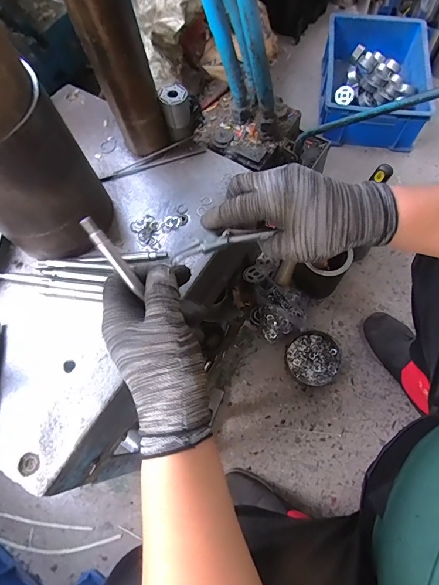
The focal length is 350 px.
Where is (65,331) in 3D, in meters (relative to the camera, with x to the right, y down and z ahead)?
(-0.179, 0.045, 0.433)

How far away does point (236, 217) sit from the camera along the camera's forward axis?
32.6 centimetres

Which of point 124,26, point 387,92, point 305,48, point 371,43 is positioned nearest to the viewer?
point 124,26

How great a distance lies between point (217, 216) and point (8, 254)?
0.304m

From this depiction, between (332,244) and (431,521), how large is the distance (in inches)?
9.83

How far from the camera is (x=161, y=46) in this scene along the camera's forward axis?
61.6 centimetres

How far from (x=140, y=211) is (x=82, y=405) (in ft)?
0.823

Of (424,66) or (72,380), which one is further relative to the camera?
(424,66)

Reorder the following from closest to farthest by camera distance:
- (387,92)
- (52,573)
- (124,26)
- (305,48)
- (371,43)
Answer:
(124,26), (52,573), (387,92), (371,43), (305,48)

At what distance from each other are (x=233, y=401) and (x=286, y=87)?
103.3 centimetres

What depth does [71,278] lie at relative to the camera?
0.437m

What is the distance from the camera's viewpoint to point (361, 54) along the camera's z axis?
98.0cm

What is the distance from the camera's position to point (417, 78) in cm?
96.7

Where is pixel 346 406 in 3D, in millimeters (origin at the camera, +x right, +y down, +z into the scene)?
(290, 257, 783)

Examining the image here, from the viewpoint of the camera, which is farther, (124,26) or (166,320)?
(124,26)

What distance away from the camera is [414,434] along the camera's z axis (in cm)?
44.7

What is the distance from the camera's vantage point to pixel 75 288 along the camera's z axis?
17.19 inches

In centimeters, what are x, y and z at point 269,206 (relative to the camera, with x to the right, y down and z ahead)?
(4.6, -7.7, 31.0)

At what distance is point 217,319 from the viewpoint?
2.546ft

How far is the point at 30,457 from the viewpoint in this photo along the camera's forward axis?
0.391 meters

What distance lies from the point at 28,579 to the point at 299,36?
5.544 ft

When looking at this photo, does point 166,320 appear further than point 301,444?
No

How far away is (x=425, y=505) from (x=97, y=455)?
357mm
